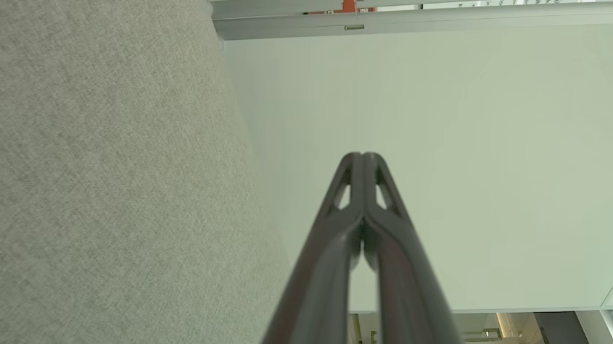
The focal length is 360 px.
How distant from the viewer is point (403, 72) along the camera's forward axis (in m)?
0.632

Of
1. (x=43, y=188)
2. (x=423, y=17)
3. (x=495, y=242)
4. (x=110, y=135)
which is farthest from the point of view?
(x=495, y=242)

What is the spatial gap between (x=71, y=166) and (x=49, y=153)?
1.3cm

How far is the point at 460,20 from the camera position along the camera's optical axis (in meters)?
0.549

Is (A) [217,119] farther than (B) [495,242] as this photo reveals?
No

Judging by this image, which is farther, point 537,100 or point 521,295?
point 521,295

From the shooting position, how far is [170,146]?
0.252 metres

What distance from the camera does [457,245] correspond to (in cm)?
90.1

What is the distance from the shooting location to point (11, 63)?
148mm

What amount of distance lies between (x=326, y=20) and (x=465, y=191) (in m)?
0.490

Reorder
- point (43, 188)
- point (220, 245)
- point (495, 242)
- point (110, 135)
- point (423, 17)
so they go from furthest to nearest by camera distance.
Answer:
point (495, 242)
point (423, 17)
point (220, 245)
point (110, 135)
point (43, 188)

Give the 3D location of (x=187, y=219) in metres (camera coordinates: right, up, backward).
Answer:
(-0.087, -0.035, -0.275)

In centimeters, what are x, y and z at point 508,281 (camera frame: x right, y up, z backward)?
(57.1, -31.4, -96.1)

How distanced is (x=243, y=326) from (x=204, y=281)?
10.8cm

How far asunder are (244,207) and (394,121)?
1.385ft

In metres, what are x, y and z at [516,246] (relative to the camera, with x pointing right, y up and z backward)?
(0.542, -0.195, -0.866)

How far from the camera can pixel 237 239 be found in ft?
1.191

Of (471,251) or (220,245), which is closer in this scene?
(220,245)

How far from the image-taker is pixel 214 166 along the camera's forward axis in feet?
1.043

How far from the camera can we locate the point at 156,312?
239 millimetres

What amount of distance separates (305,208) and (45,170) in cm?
75.5

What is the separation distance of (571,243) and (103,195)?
1.011m

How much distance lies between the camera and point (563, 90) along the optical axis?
1.935 feet
